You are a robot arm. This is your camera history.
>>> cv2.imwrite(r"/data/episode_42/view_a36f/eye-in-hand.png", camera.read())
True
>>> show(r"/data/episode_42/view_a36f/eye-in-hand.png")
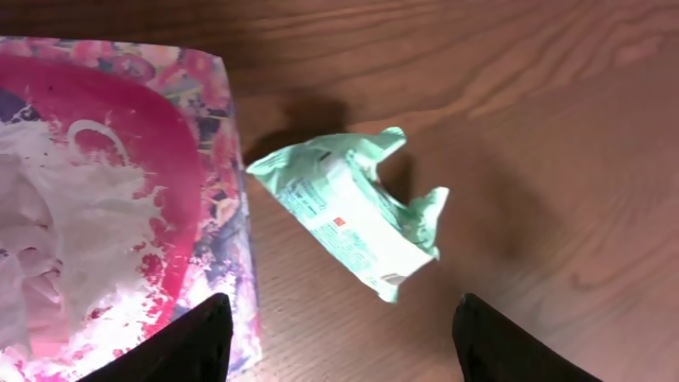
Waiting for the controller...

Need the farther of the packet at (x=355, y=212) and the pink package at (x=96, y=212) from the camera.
The packet.
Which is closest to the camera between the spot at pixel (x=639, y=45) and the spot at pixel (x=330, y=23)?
The spot at pixel (x=330, y=23).
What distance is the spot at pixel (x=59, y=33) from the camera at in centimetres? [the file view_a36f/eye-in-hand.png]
14.6 cm.
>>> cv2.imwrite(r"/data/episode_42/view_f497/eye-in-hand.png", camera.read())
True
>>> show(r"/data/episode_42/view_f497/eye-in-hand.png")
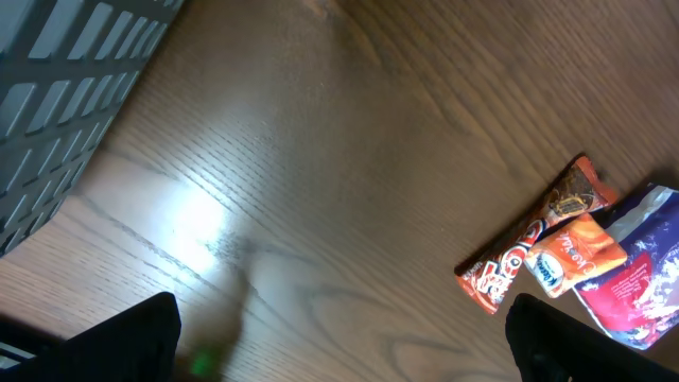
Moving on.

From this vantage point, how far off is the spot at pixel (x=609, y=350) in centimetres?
6.2 cm.
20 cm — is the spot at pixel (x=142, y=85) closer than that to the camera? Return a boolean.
False
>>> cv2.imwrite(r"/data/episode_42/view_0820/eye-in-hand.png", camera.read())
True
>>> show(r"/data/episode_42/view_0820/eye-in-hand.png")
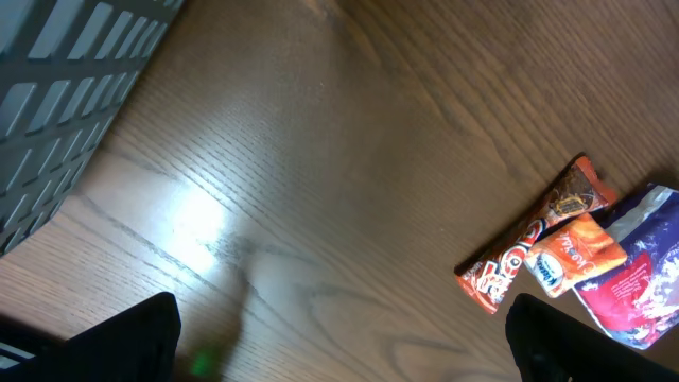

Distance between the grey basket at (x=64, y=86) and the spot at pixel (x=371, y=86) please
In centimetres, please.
21.5 cm.
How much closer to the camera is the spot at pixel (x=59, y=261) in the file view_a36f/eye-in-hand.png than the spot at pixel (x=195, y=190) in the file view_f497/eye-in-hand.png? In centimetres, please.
20.9 cm.
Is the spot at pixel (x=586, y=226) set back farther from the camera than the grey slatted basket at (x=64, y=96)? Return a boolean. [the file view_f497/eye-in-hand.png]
True
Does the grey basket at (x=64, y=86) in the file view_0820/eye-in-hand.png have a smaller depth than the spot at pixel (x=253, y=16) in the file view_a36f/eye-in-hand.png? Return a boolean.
True
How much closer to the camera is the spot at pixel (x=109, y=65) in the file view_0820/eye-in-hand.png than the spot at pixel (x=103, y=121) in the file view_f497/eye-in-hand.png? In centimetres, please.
4.5 cm.
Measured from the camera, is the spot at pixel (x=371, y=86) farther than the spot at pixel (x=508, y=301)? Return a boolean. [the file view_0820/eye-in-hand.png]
False
